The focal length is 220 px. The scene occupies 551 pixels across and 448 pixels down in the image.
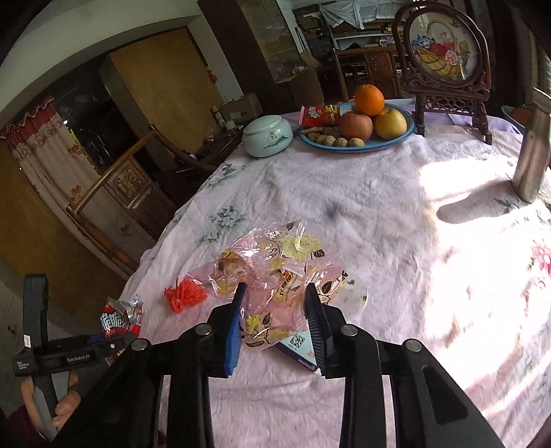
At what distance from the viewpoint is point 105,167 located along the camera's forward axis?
275.2 centimetres

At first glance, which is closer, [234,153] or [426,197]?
[426,197]

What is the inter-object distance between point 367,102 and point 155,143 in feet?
6.524

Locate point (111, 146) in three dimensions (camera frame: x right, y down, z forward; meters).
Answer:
(-2.699, -1.312, 2.666)

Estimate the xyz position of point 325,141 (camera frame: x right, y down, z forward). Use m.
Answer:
(0.115, -0.193, 0.469)

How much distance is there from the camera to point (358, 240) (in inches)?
11.38

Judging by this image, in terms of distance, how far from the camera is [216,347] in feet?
0.226

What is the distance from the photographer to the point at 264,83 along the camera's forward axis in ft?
6.646

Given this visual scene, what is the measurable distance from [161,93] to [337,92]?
9.698 feet

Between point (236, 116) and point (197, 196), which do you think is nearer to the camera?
point (197, 196)

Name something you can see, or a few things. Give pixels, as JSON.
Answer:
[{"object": "clear wrapper", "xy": [276, 273]}]

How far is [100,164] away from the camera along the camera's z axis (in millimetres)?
2726

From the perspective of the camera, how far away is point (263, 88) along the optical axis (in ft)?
6.793

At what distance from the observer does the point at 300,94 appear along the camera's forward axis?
222.8 centimetres

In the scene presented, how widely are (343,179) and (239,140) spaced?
5.956 ft

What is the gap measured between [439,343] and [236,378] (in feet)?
0.785

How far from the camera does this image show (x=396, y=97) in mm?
1020

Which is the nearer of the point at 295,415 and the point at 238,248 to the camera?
the point at 238,248
